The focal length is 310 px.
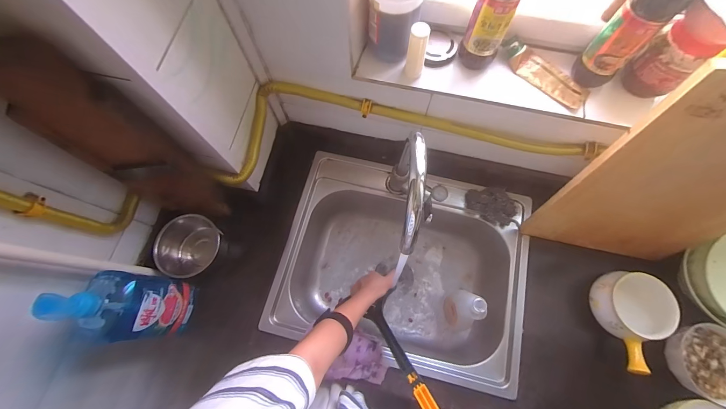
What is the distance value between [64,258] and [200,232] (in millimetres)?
240

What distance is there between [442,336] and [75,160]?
85.2 centimetres

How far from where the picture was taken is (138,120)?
1.325 feet

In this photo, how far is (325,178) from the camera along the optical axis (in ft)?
2.549

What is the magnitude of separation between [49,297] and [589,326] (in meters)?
0.963

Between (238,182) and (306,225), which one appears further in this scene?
(306,225)

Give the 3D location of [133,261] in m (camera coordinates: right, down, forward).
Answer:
(-0.477, 0.119, 0.636)

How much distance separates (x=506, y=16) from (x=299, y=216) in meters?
0.553

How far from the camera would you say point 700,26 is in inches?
16.50

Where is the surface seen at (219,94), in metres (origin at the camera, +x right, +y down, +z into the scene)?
(-0.228, -0.173, 0.486)

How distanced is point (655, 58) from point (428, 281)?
64.6 cm

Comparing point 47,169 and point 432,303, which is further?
point 432,303

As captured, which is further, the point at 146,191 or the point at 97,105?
the point at 146,191

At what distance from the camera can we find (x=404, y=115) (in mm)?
625

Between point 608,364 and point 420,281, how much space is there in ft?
1.436

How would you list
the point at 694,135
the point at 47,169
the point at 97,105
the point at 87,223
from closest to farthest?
the point at 97,105 < the point at 694,135 < the point at 47,169 < the point at 87,223

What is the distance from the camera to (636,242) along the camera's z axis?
2.150ft

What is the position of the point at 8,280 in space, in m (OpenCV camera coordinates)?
(-0.476, 0.102, 0.413)

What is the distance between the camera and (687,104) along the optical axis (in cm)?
37.3

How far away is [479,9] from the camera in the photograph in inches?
18.24

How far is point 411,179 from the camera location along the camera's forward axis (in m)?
0.401

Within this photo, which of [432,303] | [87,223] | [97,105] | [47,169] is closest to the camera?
[97,105]

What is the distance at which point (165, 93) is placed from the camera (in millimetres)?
380
